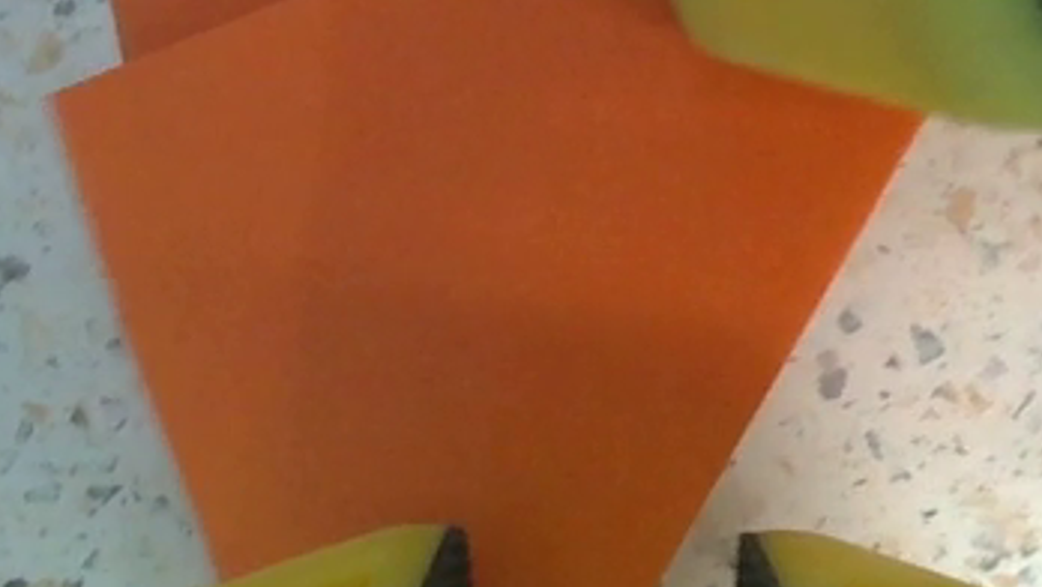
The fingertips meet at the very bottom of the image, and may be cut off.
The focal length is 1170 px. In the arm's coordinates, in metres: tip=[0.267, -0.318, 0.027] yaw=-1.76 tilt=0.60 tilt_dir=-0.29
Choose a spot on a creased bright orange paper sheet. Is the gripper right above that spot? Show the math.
Creased bright orange paper sheet: pixel (477, 256)
Spot straight below the gripper: (591, 545)
Gap right in the image ≈ -0.010 m
Gap up in the image ≈ 0.028 m
Image right, in the arm's axes = (cos(yaw), sin(yaw)) = (cos(-1.76), sin(-1.76)) = (-0.188, -0.982)
Image up, in the arm's axes = (-sin(yaw), cos(yaw)) = (0.982, -0.188)
Move = gap right × image right + gap up × image up = -0.010 × (-0.188, -0.982) + 0.028 × (0.982, -0.188) = (0.029, 0.005) m
Goal = tip + move = (0.267, -0.318) + (0.029, 0.005) = (0.296, -0.313) m
Distance to move = √(0.029² + 0.005²) = 0.029 m
Lined up (within 0.02 m)? 0.029 ≥ 0.02, so no
